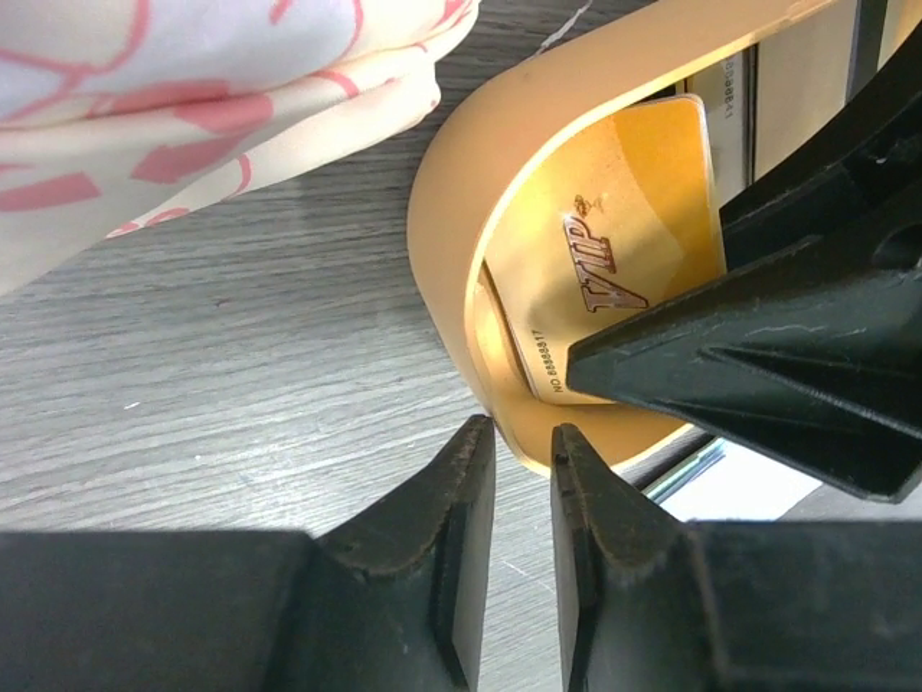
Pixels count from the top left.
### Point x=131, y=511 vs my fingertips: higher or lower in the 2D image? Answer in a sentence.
In the 2D image, point x=131, y=511 appears lower than the fingertips.

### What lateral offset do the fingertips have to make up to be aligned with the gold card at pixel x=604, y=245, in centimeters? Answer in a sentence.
Compared with the fingertips, the gold card at pixel x=604, y=245 sits off to the side by 2 centimeters to the right.

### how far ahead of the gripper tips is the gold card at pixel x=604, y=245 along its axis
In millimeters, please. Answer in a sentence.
Measured along the approach axis, the fingertips are short of the gold card at pixel x=604, y=245 by 32 millimeters.

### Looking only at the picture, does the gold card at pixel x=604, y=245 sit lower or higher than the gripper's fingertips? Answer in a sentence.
In the picture, the gold card at pixel x=604, y=245 appears higher than the gripper's fingertips.

